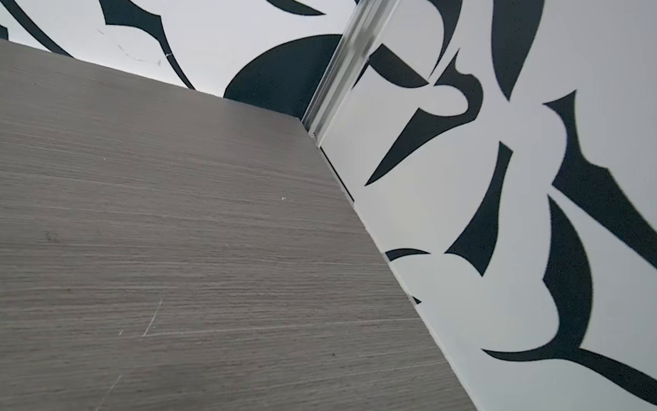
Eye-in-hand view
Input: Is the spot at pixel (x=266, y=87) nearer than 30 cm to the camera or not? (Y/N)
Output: N.
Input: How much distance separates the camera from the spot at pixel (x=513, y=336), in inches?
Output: Roughly 13.5 in.
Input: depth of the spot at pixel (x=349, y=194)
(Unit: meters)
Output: Roughly 0.524 m.
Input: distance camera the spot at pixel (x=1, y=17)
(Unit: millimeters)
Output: Roughly 326 mm.
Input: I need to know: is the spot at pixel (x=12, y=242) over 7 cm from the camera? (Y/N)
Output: Y.
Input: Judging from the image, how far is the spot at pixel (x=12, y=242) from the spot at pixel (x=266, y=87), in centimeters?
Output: Roughly 39.0 cm.
